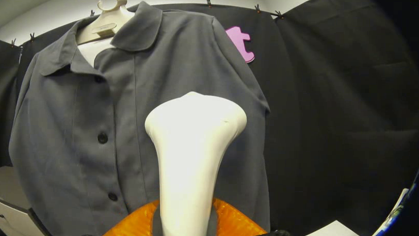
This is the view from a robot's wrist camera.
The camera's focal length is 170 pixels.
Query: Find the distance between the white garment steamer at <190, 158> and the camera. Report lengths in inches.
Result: About 4.5 inches.
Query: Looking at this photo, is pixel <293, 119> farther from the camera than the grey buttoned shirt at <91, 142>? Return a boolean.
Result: true
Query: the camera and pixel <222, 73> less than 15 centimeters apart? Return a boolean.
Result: false
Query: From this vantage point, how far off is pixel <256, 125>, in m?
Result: The camera is 0.203 meters from pixel <256, 125>.
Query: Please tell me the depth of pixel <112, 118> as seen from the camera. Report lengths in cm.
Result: Depth: 19.8 centimeters.
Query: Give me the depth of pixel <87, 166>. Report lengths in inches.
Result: Somewhere near 7.1 inches.
